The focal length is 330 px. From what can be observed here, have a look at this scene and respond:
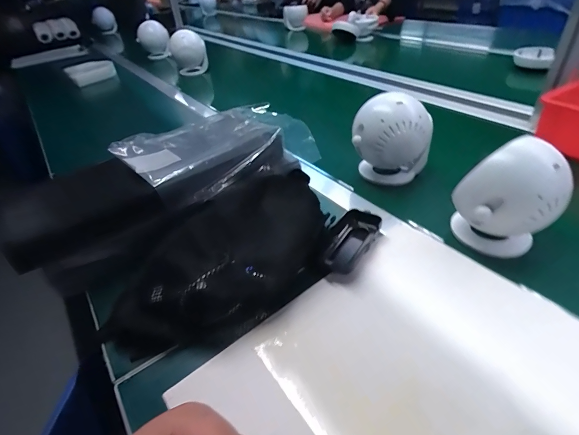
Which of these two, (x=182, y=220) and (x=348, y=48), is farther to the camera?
(x=348, y=48)

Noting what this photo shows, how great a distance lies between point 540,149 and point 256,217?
31.5cm

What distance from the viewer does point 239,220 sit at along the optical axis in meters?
0.406

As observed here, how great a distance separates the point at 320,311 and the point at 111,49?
184.0 centimetres

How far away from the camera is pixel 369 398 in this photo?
0.976 ft

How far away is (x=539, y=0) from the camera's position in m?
1.925

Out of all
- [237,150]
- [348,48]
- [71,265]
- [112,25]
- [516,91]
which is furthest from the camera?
[112,25]

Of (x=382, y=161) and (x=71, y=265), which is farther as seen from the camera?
(x=382, y=161)

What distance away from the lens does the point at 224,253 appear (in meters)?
0.371

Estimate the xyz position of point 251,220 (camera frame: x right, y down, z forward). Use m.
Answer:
(-0.046, 0.003, 0.402)

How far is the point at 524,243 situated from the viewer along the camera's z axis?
1.346ft

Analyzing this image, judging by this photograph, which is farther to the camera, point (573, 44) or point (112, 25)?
point (112, 25)

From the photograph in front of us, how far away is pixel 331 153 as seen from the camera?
2.234 m

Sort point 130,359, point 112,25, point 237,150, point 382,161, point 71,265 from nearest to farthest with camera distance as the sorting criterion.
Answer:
point 130,359
point 71,265
point 237,150
point 382,161
point 112,25

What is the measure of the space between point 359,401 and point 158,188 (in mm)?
312

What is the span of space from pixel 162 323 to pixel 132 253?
0.118 meters

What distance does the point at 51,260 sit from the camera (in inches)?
14.31

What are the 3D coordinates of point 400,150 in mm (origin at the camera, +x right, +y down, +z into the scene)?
(167, -100, 500)

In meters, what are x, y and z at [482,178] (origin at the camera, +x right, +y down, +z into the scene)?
(0.212, -0.042, 0.364)

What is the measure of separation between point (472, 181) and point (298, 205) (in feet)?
0.656

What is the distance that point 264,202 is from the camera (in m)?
0.424

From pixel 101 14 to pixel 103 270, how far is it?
1.735m

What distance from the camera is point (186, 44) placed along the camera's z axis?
1.028 m
